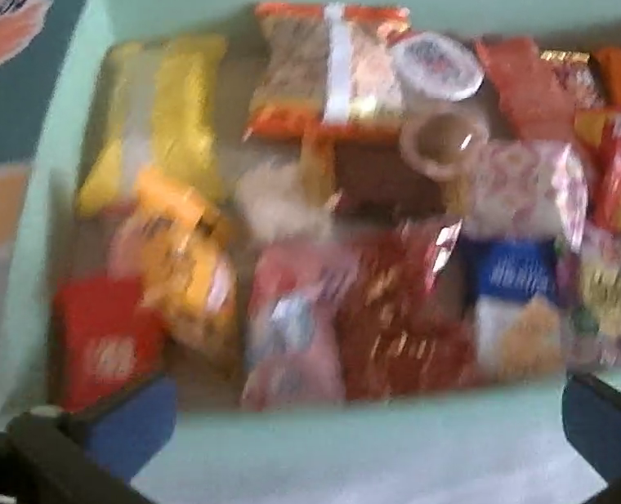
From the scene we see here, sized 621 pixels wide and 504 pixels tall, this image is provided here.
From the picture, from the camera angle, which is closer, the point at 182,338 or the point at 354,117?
the point at 182,338

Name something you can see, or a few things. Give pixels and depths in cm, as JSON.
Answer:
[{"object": "small round white lid", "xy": [435, 66], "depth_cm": 29.6}, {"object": "pale green box", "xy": [360, 425], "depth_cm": 18.2}]

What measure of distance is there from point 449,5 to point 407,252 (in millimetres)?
170

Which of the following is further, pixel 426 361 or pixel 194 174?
pixel 194 174

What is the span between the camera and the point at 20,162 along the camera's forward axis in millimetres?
290

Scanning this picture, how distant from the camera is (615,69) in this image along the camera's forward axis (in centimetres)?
31.7

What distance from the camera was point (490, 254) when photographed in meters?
0.25

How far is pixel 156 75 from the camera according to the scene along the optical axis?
0.968ft

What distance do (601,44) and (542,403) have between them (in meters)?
0.26

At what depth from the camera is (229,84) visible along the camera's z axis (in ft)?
1.04

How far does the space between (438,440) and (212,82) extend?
213 millimetres

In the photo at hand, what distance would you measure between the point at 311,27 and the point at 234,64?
0.179 ft

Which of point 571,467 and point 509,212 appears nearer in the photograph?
point 571,467

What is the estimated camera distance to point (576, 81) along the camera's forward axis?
0.32 m

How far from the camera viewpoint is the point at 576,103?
0.31 metres

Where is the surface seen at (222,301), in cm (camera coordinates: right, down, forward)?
(-3.3, 1.9, 22.5)

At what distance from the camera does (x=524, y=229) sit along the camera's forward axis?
0.25 meters

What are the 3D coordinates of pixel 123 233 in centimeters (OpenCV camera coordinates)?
(-7.9, -0.8, 24.9)
